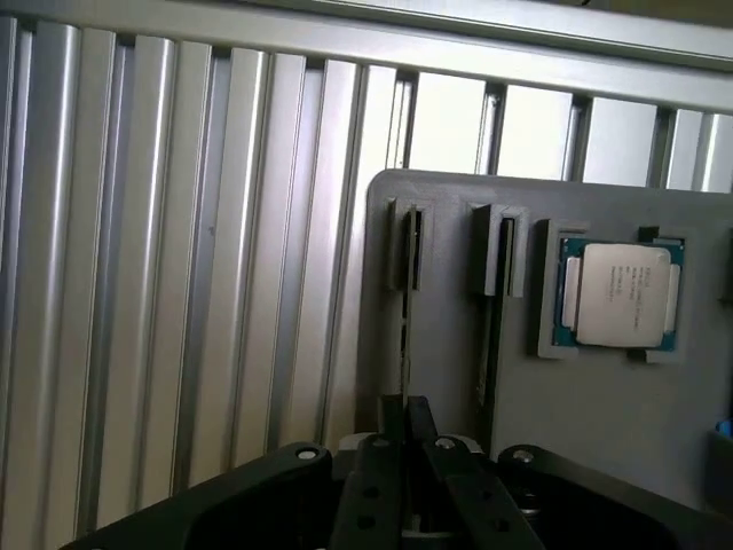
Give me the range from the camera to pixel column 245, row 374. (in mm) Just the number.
199
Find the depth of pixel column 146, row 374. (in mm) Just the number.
199
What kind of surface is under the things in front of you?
It is a silvery metal surface with long parallel grooves.
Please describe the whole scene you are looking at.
A gray plate with raised holders lies on a grooved, silvery metal surface. A computer processor with a metal lid and green edges sits in one holder, and narrow upright slots stand to its left. Your black gripper fingers reach in from the bottom, close to a thin upright piece lined up with the leftmost slot.
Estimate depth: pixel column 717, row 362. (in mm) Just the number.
199
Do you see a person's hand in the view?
No, there is no person's hand in view.
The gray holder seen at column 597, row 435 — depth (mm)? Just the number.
198
